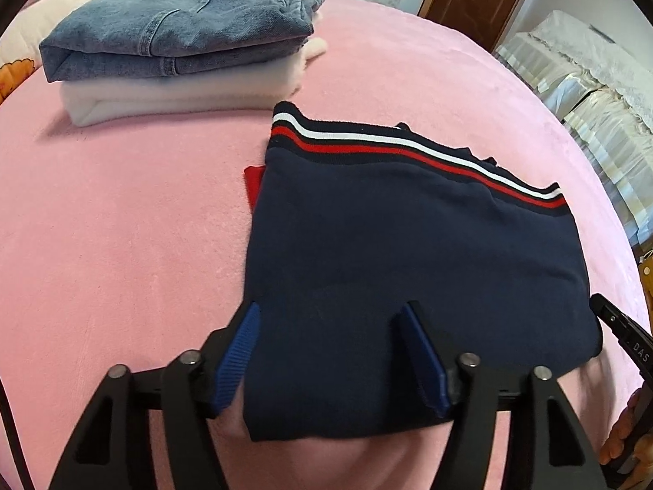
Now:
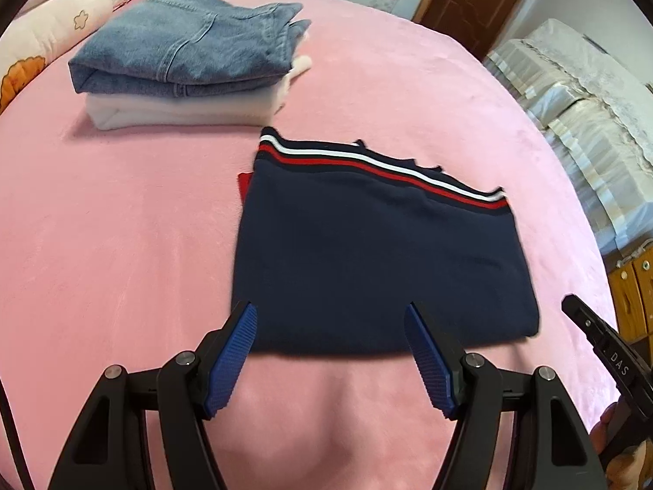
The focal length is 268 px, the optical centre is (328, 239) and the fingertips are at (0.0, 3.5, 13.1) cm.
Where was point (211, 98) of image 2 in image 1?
[208, 75]
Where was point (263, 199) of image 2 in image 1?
[280, 203]
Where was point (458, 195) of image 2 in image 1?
[516, 191]
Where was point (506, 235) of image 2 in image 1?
[570, 238]
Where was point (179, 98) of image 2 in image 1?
[168, 77]
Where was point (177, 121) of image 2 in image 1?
[166, 108]
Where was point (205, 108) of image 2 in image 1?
[201, 88]
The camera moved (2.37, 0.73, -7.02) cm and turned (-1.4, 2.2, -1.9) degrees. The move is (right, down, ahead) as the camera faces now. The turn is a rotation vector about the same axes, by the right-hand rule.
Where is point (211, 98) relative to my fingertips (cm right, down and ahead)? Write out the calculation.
In image 1: (208, 75)
Lens distortion: too large to triangulate
Estimated depth: about 23.5 cm
Right of the camera: about -12.3 cm
Down from the camera: about -14.8 cm
Offset = (right, down, depth) - fingertips = (-12.3, -14.8, 23.5) - (0.0, 3.5, 13.1) = (-12.3, -18.3, 10.4) cm
Between the fingers? no
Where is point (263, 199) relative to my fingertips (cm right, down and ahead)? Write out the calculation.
In image 1: (280, 203)
Lens distortion: too large to triangulate
Estimated depth: about 20.9 cm
Right of the camera = (x - centre x) * depth / focal length = (263 - 328) * 20.9 / 268 = -5.1 cm
Down from the camera = (y - centre y) * depth / focal length = (199 - 239) * 20.9 / 268 = -3.1 cm
Offset = (right, down, depth) - fingertips = (-5.1, -3.1, 20.9) - (0.0, 3.5, 13.1) = (-5.1, -6.6, 7.8) cm
Between the fingers? no
